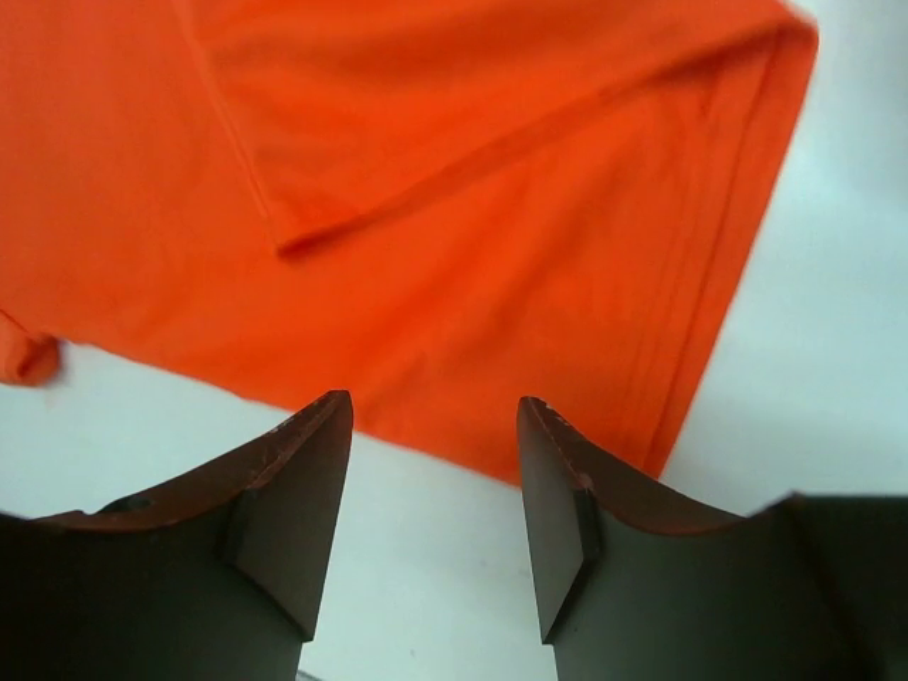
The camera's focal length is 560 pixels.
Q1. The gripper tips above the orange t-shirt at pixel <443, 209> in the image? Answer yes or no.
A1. No.

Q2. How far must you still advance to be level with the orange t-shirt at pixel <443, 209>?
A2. Approximately 124 mm.

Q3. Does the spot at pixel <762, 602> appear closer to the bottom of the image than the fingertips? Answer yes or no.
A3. Yes.

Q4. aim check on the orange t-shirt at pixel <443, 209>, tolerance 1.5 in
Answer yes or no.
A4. Yes.

